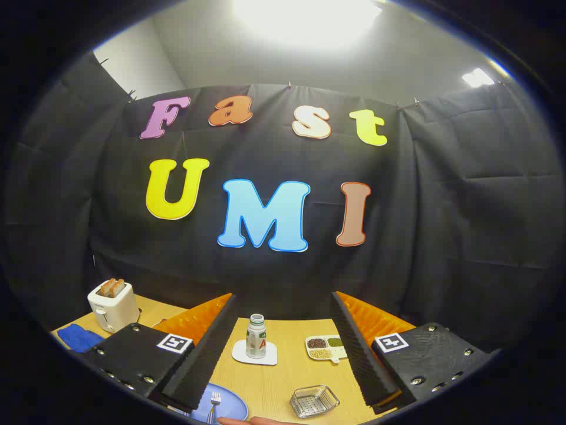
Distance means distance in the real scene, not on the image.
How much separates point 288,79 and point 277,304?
123.9 centimetres

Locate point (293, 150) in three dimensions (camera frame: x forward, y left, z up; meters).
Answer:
(0.746, -0.043, 0.287)

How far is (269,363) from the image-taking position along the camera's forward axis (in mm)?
378

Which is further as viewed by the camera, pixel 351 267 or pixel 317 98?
pixel 317 98

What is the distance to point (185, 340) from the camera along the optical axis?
61 millimetres

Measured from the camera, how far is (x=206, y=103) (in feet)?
2.46

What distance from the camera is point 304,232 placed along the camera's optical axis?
71.3cm

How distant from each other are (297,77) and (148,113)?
2.771 ft

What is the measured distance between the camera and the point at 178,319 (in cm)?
8.9

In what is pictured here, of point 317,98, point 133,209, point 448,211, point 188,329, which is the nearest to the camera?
point 188,329

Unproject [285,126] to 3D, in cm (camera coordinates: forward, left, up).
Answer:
(75.6, -0.7, 42.7)

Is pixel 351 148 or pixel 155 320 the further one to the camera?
pixel 351 148

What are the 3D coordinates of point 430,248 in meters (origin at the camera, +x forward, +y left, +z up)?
(0.627, -0.619, -0.167)

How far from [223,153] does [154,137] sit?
0.41 meters

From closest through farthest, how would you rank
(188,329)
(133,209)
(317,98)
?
(188,329)
(133,209)
(317,98)

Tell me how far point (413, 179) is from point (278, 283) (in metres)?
0.79

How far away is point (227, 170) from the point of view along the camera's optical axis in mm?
721

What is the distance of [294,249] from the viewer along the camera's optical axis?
27.60 inches

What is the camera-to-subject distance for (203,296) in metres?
0.66

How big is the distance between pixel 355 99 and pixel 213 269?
45.12 inches

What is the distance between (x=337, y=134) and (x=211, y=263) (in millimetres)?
806

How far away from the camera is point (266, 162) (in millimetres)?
733
